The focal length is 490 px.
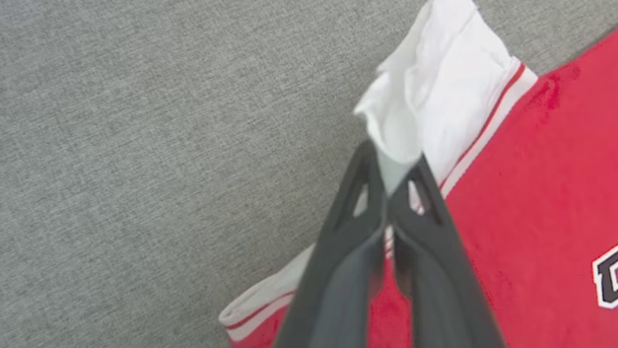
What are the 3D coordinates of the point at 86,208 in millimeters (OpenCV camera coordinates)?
(-86, 13, 201)

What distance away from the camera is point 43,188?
0.202 metres

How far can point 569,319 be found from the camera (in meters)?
0.203

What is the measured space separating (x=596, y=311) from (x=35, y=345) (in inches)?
8.90

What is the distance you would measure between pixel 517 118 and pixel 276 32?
118mm

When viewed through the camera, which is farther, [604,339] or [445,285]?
[604,339]

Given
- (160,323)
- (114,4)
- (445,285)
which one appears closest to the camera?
(445,285)

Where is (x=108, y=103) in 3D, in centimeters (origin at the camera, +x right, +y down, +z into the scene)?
(-8.2, -3.0, 20.9)

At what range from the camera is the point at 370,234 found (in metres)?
0.081

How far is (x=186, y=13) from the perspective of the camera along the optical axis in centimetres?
21.8

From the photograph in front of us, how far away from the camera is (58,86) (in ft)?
0.687

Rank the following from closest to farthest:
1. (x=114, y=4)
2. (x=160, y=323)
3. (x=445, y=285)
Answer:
(x=445, y=285) < (x=160, y=323) < (x=114, y=4)

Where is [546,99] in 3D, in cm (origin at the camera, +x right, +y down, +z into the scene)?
(11.2, -3.5, 21.3)

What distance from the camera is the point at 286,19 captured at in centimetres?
21.9

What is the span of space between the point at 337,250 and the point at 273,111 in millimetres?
138

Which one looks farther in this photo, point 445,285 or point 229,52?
point 229,52

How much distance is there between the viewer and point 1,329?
0.194 meters

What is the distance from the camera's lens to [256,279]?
0.199m

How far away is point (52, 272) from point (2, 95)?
76 millimetres

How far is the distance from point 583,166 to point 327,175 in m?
0.120

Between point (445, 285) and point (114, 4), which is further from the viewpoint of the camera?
point (114, 4)

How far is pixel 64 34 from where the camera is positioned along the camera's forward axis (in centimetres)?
21.4

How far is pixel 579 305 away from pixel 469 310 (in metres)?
0.171
